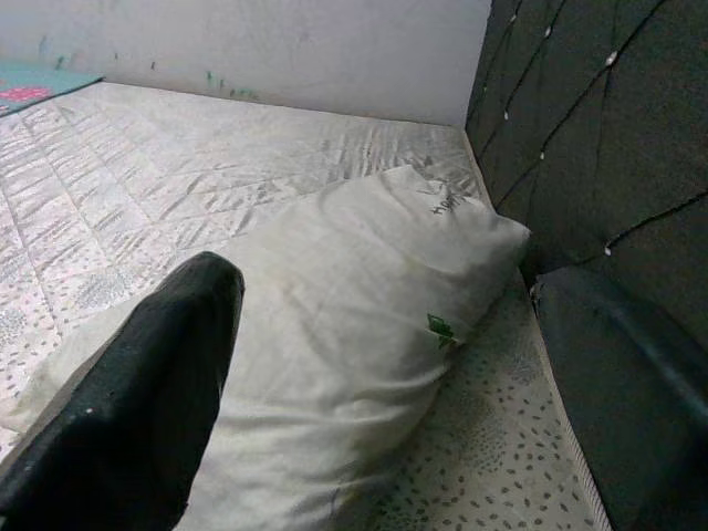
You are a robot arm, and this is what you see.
> Estimate depth: the point at column 441, row 170. Measure in inches. Roughly is fine. Just the number.
43
> Determine the additional camera distance of the point at column 410, row 254 over the point at column 668, row 356. Measure in inches. Roughly is fine. Just the number.
18
> What's the depth of the point at column 277, row 25 in this frame, in inches? Roughly is fine. Just the number.
52
> the depth at the point at column 175, row 495, in inches? Roughly is fine. Just the number.
3
> From the camera's point of view, is the point at column 136, row 355 more than 3 inches away? True or false?
false
